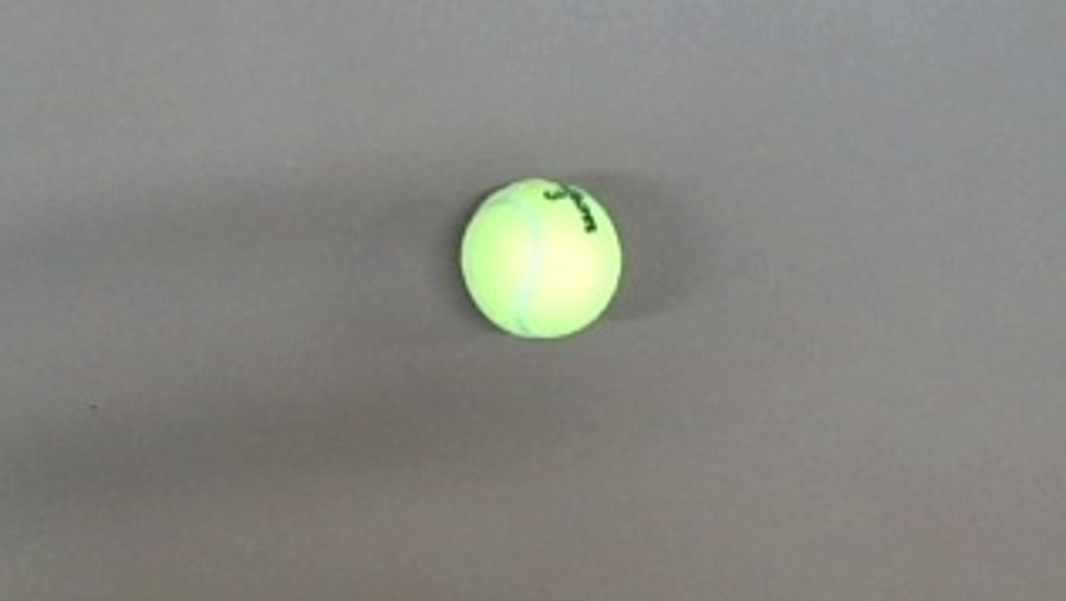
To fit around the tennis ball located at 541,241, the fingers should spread 64mm.
